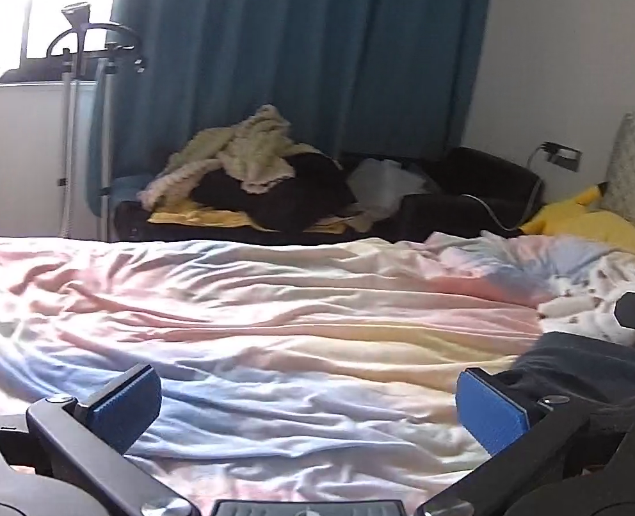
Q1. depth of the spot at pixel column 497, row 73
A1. About 2059 mm.

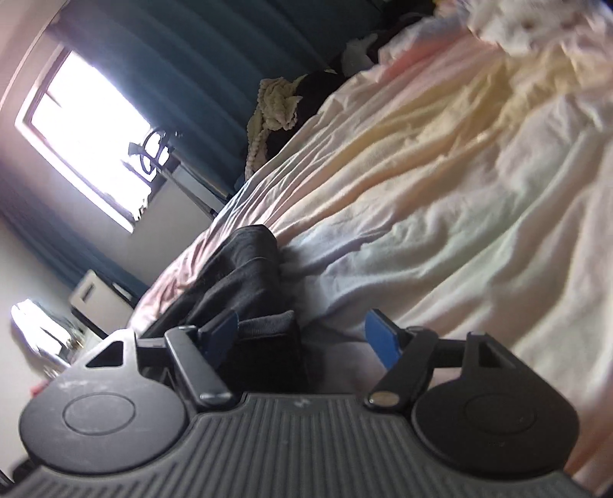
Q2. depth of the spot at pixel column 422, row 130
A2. About 315 mm.

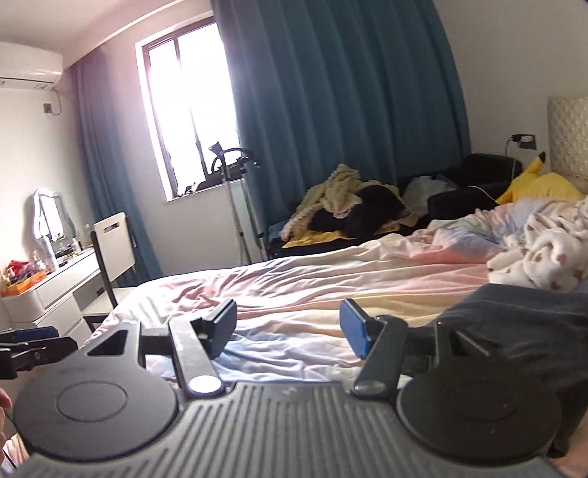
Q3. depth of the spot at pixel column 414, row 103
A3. About 1675 mm.

